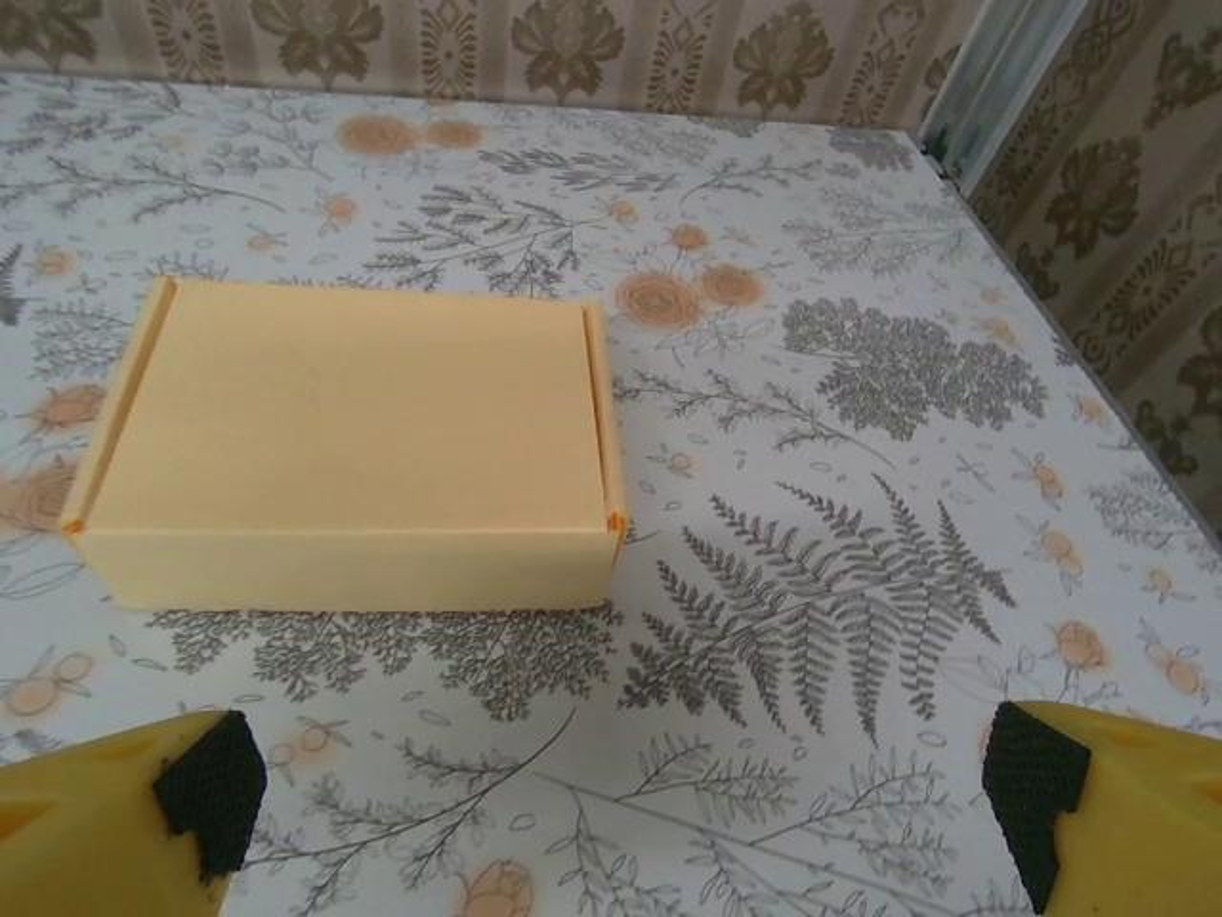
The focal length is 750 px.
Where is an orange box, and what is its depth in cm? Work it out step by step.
Location: (356, 451)
Opposite edges: (90, 441), (619, 455)
Size in pixels = √((619 - 90)² + (455 - 441)²) = 529 px
Actual size ≈ 15.1 cm
Depth = focal length × actual size / size in pixels = 750 × 15.1 / 529 = 21.4 cm
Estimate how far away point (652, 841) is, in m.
0.208
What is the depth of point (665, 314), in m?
0.345
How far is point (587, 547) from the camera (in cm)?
22.2
